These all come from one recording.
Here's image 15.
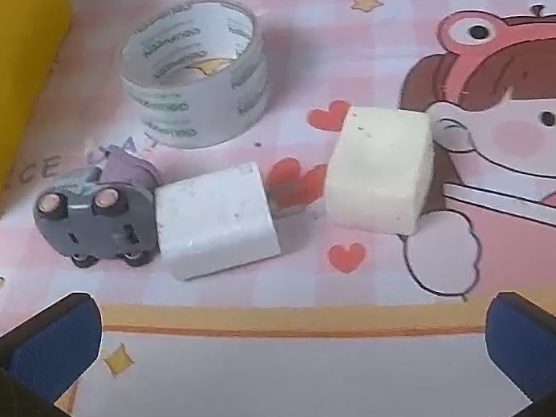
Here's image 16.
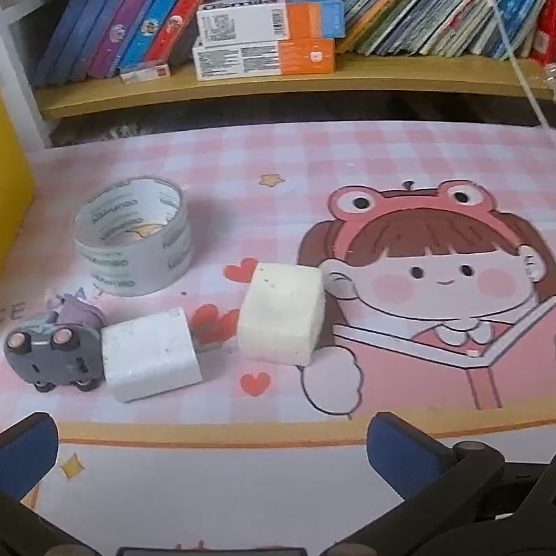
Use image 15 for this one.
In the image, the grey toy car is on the left.
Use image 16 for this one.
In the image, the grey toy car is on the left.
